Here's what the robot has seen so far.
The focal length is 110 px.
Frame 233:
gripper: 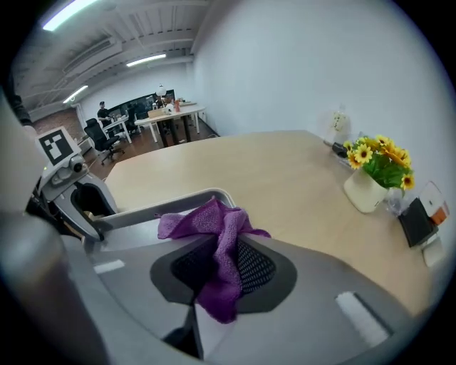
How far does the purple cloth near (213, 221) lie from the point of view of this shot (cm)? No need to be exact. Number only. 10
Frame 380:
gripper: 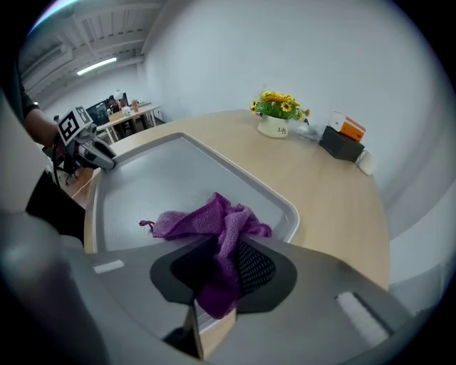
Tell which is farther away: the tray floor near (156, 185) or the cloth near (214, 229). tray floor
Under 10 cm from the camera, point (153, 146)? nope
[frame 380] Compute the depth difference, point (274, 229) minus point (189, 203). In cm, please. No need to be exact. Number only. -3
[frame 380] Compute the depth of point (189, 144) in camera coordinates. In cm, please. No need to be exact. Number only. 29
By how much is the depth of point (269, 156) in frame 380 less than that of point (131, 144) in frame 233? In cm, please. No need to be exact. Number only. 213
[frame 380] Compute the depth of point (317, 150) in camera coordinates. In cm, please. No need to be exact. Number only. 36
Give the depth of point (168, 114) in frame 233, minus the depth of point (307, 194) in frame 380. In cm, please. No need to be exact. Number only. 83
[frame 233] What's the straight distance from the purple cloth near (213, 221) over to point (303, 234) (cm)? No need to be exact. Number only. 15
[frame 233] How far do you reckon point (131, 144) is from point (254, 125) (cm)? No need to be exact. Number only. 343
